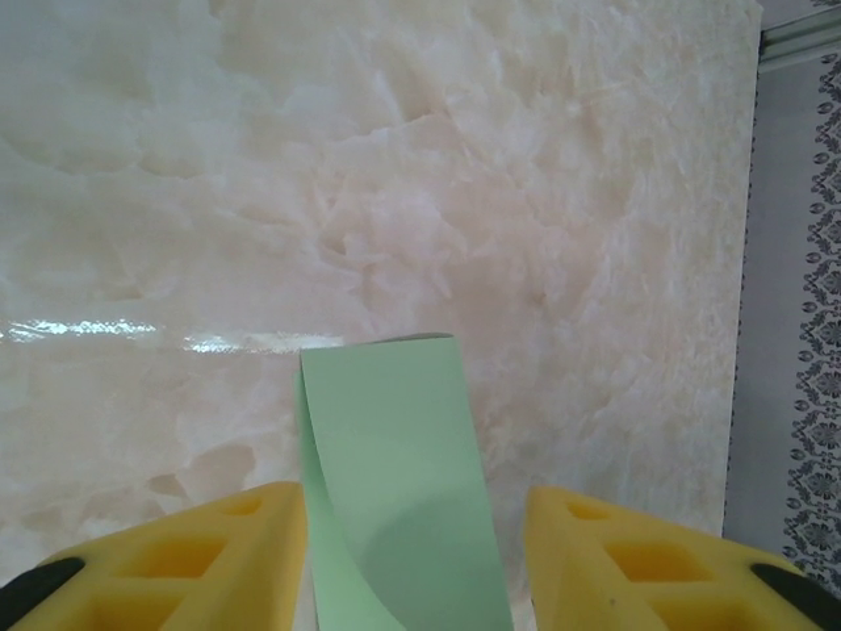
Measured from the camera, the green paper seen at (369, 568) is 218 mm away.
To face the green paper head-on, the hand should translate 19 mm left and 118 mm down.
